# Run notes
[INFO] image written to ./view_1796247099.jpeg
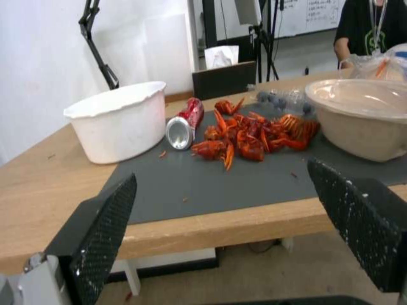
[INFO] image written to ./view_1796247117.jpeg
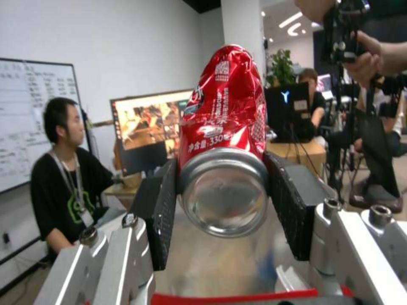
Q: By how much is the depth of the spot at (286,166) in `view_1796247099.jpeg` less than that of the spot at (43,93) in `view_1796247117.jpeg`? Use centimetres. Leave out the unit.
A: 173.9
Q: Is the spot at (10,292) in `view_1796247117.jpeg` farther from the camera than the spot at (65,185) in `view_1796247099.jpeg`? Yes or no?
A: Yes
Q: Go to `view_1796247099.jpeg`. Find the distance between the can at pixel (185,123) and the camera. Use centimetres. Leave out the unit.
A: 41.0
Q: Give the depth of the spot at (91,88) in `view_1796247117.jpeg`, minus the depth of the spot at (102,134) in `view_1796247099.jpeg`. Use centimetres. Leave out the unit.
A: 225.1
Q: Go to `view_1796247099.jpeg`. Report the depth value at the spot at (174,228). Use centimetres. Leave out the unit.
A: 26.1
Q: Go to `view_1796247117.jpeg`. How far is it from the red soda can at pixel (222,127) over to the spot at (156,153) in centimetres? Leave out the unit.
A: 125.9
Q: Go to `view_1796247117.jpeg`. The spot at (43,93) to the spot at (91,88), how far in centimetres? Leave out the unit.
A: 63.5
